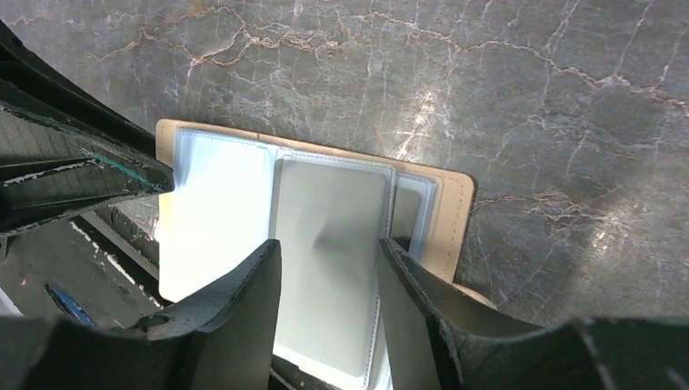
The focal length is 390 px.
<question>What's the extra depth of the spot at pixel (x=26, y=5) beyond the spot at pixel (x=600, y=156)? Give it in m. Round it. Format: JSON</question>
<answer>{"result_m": 0.16}</answer>
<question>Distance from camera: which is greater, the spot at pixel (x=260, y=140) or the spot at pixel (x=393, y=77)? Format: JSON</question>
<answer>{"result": "spot at pixel (x=260, y=140)"}</answer>
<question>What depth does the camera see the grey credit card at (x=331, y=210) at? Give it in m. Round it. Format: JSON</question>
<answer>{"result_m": 0.17}</answer>
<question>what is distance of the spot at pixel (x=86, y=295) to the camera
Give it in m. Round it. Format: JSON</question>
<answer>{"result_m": 0.28}</answer>
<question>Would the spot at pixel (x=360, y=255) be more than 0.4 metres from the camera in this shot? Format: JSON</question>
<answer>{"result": false}</answer>
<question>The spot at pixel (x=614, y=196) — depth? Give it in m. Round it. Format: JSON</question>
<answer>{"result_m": 0.12}</answer>
